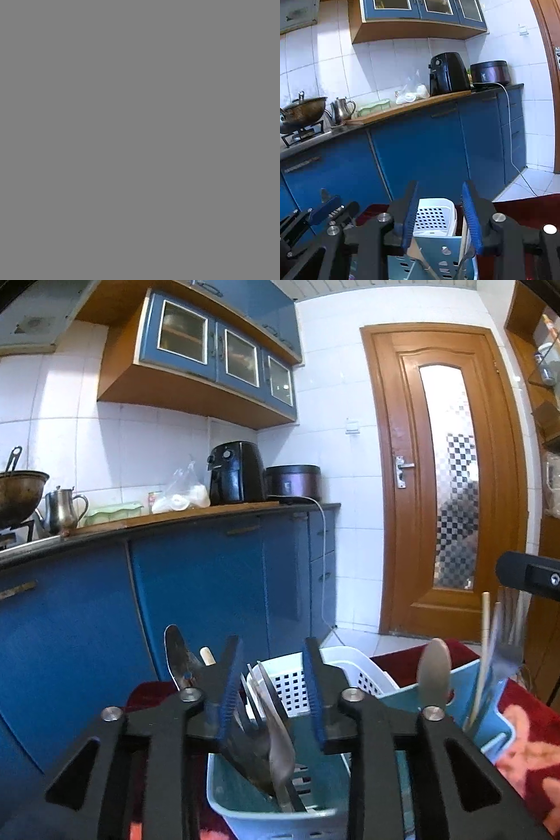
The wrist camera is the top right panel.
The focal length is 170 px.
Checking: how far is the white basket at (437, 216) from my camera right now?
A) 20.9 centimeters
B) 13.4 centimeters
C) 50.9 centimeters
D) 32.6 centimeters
D)
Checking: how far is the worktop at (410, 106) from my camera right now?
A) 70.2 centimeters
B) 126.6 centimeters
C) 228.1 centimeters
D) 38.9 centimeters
A)
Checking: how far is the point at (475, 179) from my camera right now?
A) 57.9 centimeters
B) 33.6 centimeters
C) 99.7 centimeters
C)
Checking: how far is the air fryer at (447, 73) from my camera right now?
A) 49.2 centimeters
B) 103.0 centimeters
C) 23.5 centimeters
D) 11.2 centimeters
B)
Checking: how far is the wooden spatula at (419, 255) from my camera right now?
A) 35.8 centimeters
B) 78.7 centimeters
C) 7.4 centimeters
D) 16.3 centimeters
D)
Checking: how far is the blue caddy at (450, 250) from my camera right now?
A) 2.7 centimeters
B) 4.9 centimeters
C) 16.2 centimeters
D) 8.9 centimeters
C)
